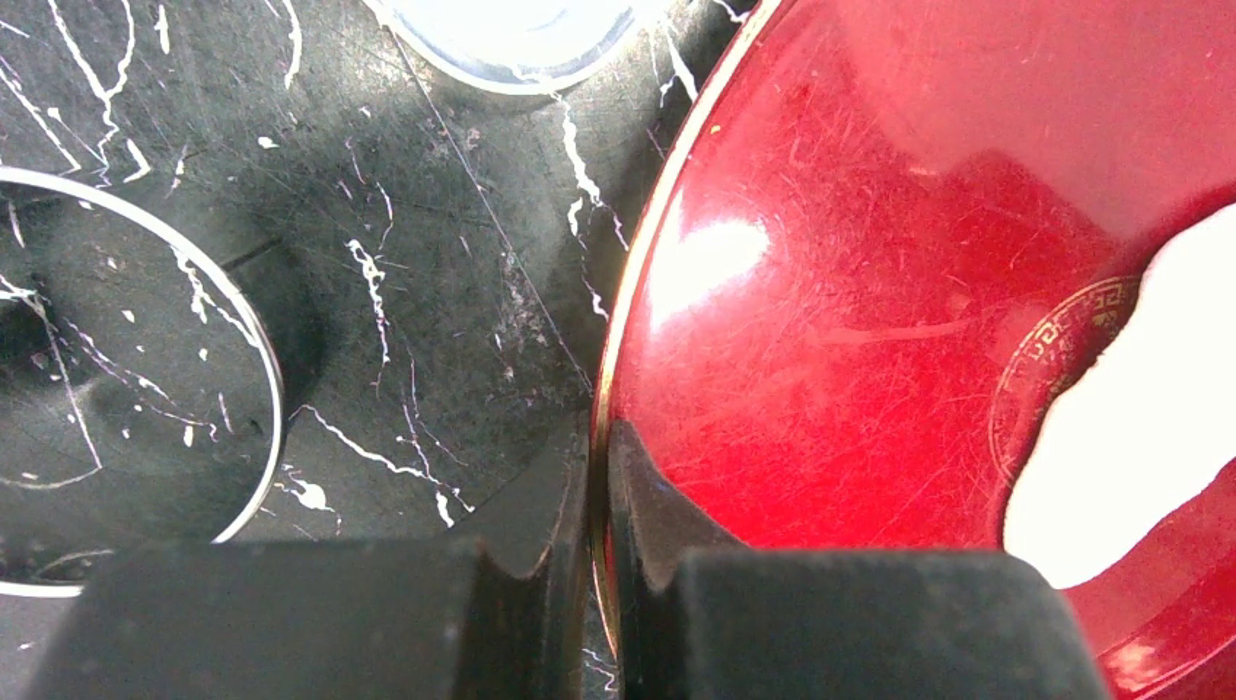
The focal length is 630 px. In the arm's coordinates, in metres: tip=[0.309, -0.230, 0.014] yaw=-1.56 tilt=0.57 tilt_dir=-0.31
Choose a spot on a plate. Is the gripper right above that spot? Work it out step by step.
Plate: pixel (875, 263)
Spot straight below the gripper: (595, 429)
Offset right in the picture ≈ 0.067 m
Offset up in the picture ≈ 0.038 m
Picture right, in the arm's axes = (cos(yaw), sin(yaw)) = (cos(-1.56), sin(-1.56)) = (0.011, -1.000)
Picture up, in the arm's axes = (-sin(yaw), cos(yaw)) = (1.000, 0.011)
Move = offset right × picture right + offset up × picture up = 0.067 × (0.011, -1.000) + 0.038 × (1.000, 0.011) = (0.039, -0.067) m
Goal = tip + move = (0.309, -0.230) + (0.039, -0.067) = (0.348, -0.297) m
Distance to move = √(0.039² + (-0.067)²) = 0.078 m
Lined up (within 0.02 m)? 0.078 ≥ 0.02, so no
